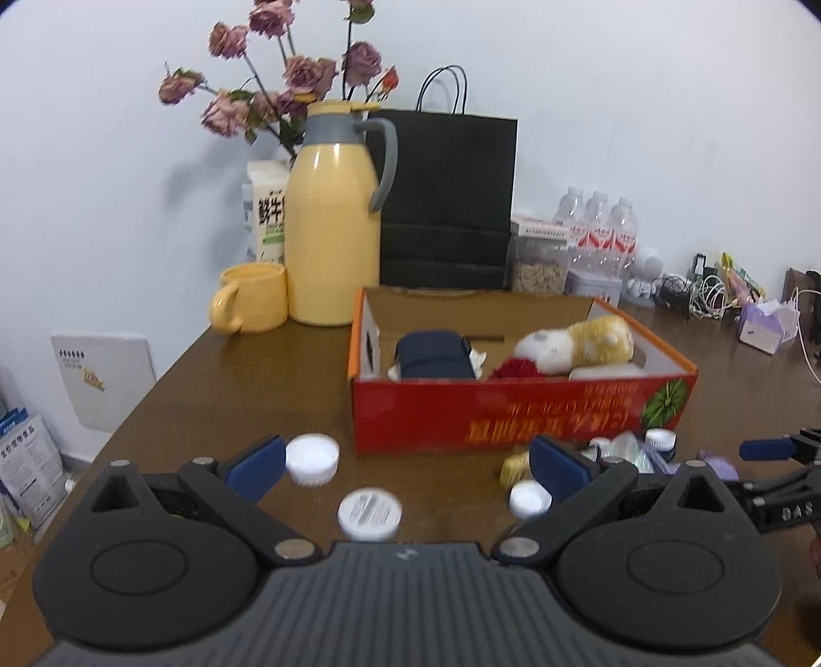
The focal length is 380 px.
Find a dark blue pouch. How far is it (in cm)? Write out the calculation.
Position in the image: (436, 356)
Edge pixels: (395, 355), (471, 355)
Size in pixels = 471 - 395 = 76 px
Actual size ≈ 7.8 cm
Distance = focal length · actual size / size in pixels = 380 · 7.8 / 76 = 39.0 cm
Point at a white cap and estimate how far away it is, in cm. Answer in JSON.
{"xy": [370, 513], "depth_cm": 23.0}
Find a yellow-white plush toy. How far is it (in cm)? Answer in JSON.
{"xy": [580, 340], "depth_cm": 39.1}
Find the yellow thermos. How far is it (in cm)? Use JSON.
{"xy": [334, 230], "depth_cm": 48.0}
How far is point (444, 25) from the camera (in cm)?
55.6
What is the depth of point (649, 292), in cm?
74.9
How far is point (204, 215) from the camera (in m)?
0.699
